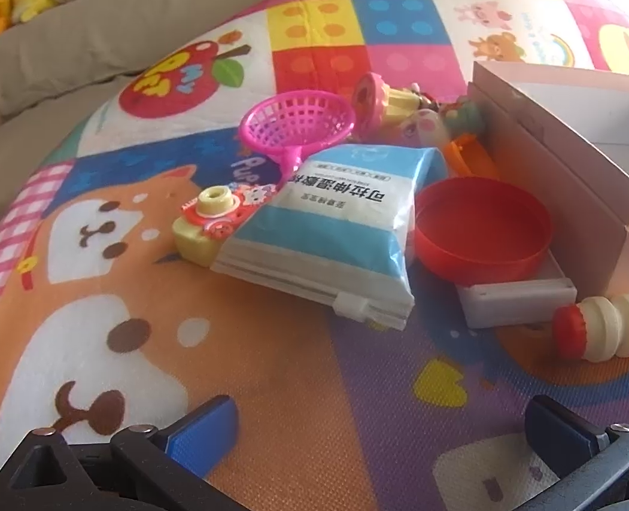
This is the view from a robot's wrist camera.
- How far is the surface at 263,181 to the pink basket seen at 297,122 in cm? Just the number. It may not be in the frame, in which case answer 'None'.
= 6.0
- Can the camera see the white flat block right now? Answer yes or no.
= Yes.
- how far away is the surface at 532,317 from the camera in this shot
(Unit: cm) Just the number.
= 17.0
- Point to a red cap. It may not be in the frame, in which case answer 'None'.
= 570,332
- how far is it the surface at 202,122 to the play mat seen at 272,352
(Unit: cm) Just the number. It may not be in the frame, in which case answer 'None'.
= 28.7
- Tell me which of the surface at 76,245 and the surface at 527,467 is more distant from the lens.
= surface at 76,245
